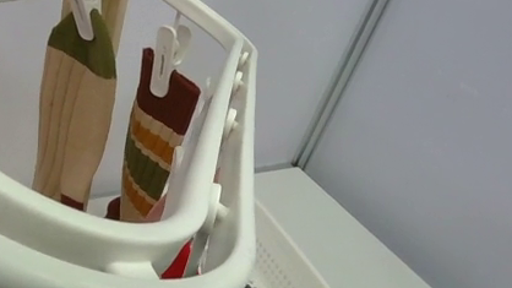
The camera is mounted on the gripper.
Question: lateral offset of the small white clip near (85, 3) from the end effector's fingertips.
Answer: left 7.0 cm

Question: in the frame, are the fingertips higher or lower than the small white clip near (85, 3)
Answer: lower

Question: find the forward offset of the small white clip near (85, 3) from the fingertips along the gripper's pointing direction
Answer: 24.3 cm

